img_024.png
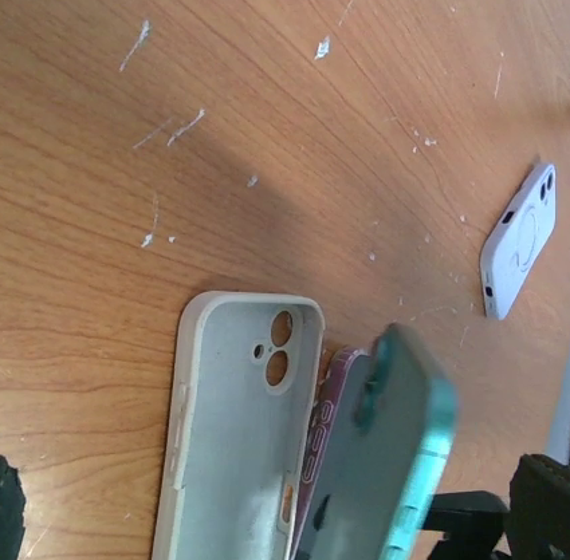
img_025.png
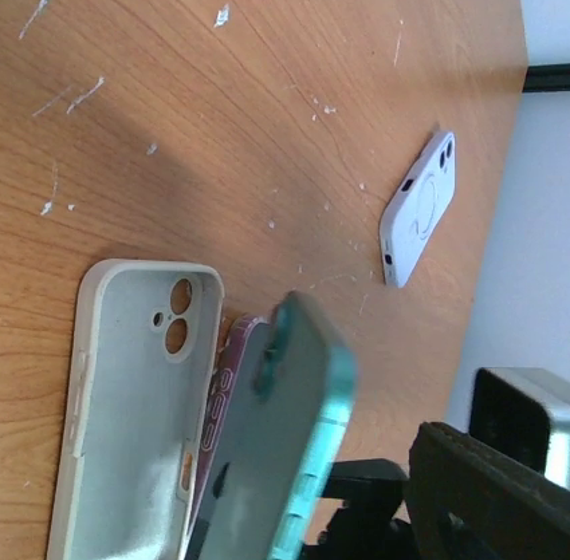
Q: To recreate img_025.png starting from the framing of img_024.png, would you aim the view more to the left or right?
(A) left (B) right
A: B
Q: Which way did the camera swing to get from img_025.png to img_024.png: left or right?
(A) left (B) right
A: A
